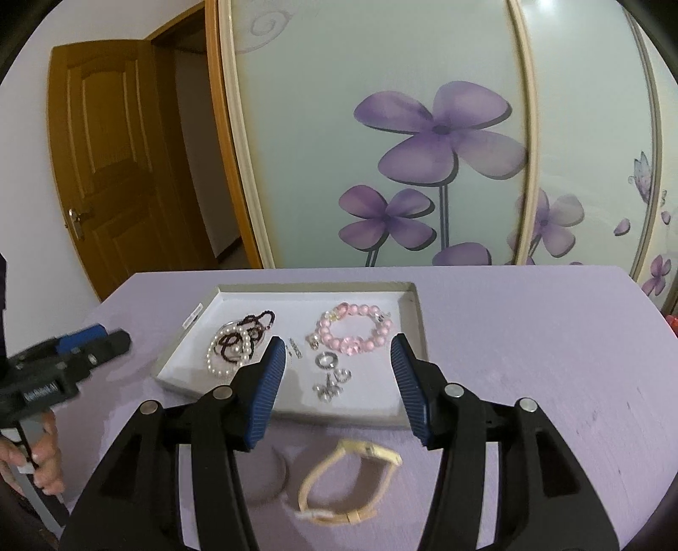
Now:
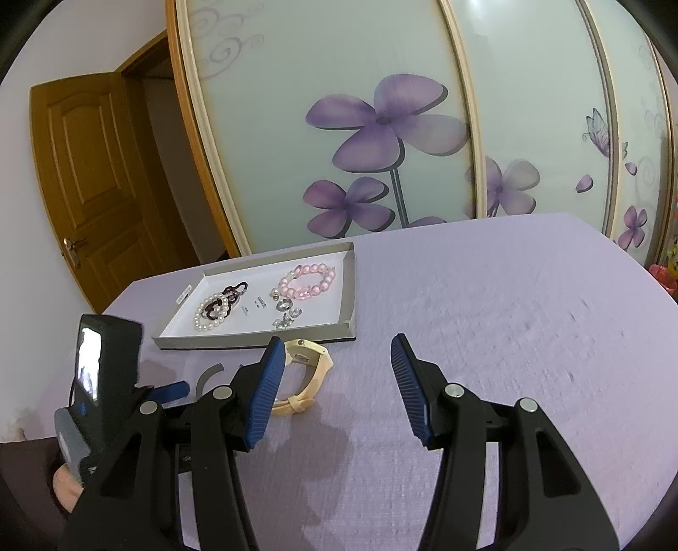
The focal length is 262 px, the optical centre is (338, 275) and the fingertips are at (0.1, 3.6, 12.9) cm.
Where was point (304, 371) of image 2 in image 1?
[359, 466]
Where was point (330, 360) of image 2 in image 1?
[400, 463]
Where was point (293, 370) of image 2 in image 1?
[343, 461]
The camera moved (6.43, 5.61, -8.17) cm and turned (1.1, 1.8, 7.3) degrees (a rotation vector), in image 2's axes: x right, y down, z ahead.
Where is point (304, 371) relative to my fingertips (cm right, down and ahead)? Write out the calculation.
In image 1: (359, 466)
Lens distortion: too large to triangulate
Estimated depth ≈ 24.6 cm
Right of the camera ≈ -3.3 cm
Down from the camera ≈ 9.5 cm
From the fingertips = (right, down, depth) − fingertips = (-3.3, 9.5, 24.6) − (0.1, 3.6, 12.9) = (-3.4, 5.9, 11.7) cm
Between the fingers? no
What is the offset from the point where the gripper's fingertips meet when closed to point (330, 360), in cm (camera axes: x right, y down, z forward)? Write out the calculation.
In image 1: (400, 463)
Lens distortion: too large to triangulate
Estimated depth ≈ 23.0 cm
Right of the camera ≈ -0.7 cm
Down from the camera ≈ 7.7 cm
From the fingertips = (right, down, depth) − fingertips = (-0.7, 7.7, 23.0) − (0.1, 3.6, 12.9) = (-0.8, 4.1, 10.1) cm
Between the fingers? no
